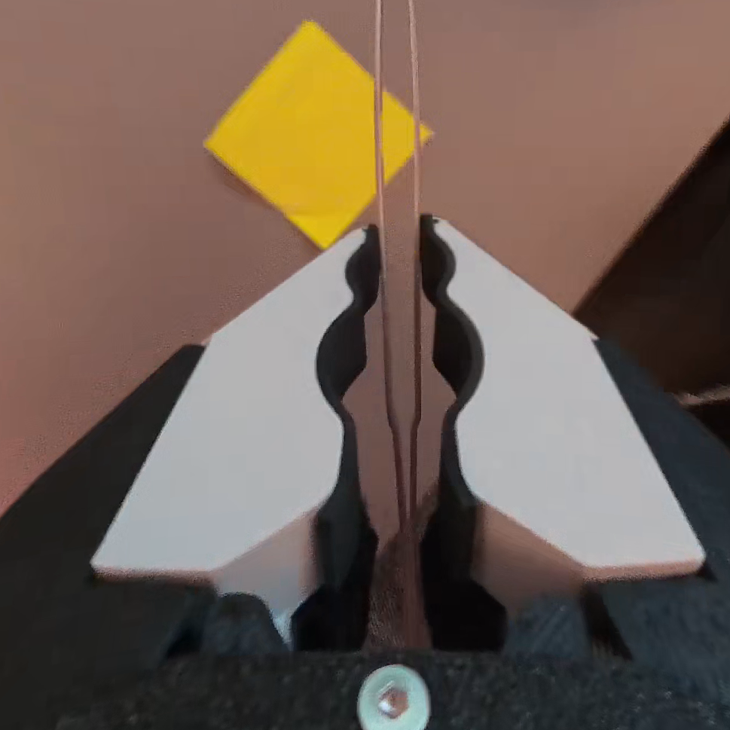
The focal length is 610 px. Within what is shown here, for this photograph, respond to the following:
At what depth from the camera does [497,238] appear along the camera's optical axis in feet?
0.97

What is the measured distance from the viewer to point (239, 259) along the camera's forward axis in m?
0.30

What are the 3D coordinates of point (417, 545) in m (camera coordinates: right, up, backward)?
(0.031, -0.092, -0.343)

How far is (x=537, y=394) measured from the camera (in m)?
0.09

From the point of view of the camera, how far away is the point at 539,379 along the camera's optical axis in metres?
0.09

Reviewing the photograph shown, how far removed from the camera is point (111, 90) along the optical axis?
0.916ft

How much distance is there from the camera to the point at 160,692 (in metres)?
0.06

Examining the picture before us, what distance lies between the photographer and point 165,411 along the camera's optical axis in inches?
3.41

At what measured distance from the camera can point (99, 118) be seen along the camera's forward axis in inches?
11.14

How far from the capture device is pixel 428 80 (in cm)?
27.5

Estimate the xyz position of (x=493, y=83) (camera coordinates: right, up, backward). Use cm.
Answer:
(6.4, 13.9, -27.4)

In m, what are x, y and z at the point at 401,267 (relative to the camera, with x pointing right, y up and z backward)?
(0.021, 0.053, -0.304)
